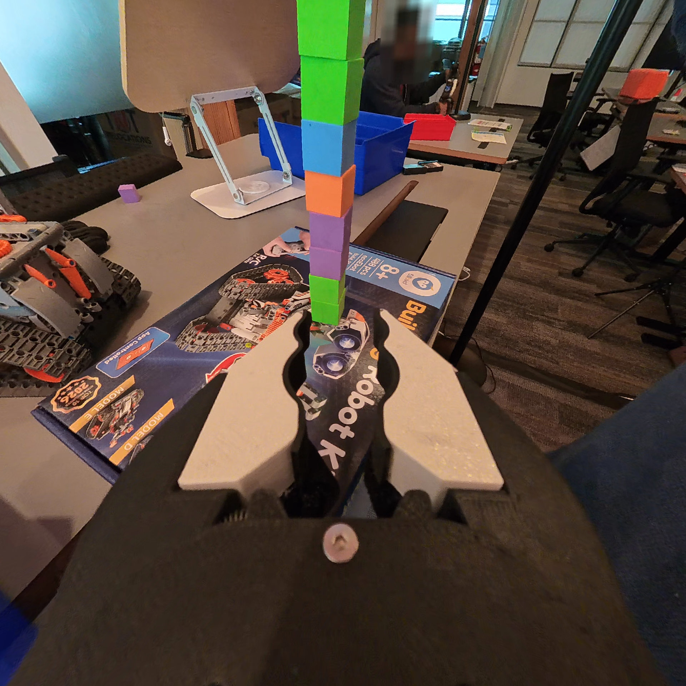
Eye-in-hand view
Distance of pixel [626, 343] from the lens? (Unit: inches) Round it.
72
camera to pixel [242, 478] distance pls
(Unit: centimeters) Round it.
6
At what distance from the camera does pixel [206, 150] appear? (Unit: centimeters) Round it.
78
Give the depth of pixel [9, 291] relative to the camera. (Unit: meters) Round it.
0.23
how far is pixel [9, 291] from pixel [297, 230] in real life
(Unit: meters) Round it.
0.28
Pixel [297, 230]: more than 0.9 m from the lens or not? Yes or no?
No
